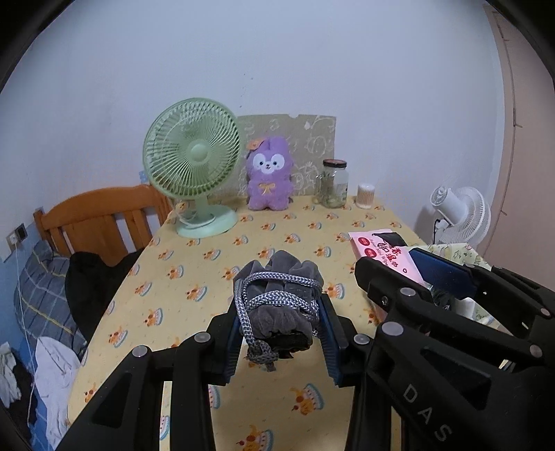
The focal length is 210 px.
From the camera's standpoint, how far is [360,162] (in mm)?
672

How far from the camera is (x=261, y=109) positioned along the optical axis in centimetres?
56.0

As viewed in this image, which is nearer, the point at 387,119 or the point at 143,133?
the point at 143,133

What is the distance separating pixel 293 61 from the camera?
0.479 meters

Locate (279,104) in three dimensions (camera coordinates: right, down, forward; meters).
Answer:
(-0.001, -0.422, 0.557)

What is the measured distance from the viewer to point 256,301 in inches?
3.65

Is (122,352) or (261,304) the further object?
(122,352)

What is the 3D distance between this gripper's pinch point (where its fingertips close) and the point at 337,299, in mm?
222

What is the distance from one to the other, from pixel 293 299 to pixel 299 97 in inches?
25.90

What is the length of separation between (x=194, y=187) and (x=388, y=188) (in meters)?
0.682

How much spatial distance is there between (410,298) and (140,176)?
80.6 cm

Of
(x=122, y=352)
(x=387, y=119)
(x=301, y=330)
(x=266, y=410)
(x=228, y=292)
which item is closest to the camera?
(x=301, y=330)

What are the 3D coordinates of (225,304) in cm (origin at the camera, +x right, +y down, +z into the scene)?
(-8.6, 9.8, 32.0)

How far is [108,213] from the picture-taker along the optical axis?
24.81 inches

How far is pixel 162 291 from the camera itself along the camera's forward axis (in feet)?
1.108

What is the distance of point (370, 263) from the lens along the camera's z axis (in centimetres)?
10.8

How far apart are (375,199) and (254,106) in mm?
512

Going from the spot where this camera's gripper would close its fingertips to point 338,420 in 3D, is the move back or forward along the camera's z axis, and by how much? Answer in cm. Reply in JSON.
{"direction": "forward", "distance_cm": 3.4}

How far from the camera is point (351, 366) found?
0.064m

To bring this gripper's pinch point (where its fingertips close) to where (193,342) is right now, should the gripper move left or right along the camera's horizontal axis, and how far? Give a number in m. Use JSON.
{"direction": "left", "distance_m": 0.034}

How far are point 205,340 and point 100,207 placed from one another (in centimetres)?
88.3

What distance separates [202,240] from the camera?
1.593ft

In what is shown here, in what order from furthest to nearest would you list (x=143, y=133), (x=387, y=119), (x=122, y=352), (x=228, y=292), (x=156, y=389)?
(x=387, y=119) > (x=143, y=133) > (x=228, y=292) > (x=122, y=352) > (x=156, y=389)

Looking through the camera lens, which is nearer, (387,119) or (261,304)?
(261,304)

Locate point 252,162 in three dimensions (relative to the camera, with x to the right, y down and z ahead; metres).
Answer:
(-0.082, -0.235, 0.590)

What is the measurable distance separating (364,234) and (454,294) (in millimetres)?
75

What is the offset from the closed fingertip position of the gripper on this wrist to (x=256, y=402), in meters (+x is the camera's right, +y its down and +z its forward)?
(-0.026, 0.144, 0.059)
